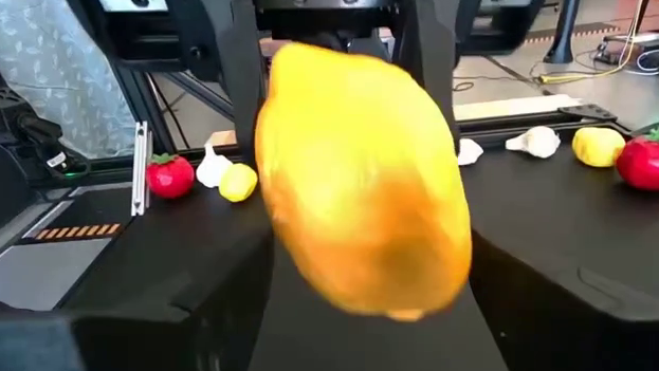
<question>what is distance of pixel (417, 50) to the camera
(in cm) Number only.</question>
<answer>11.3</answer>
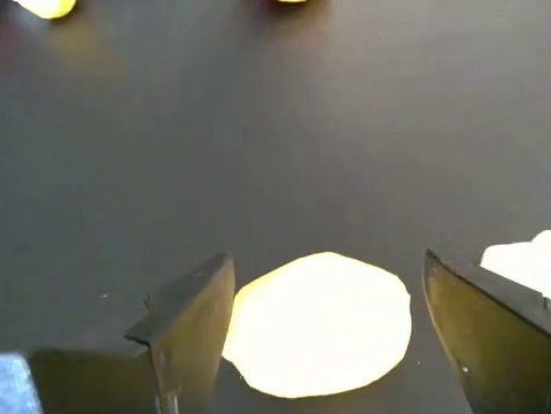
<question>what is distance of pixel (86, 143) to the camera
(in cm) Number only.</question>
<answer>25.3</answer>
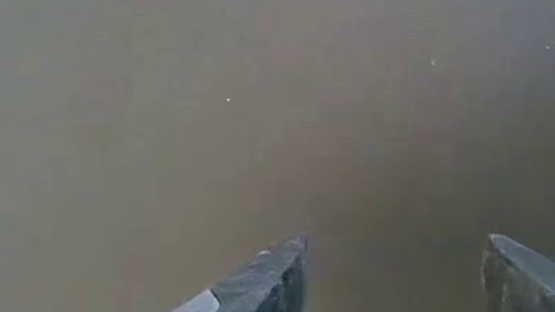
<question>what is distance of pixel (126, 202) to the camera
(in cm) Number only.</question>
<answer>18.4</answer>
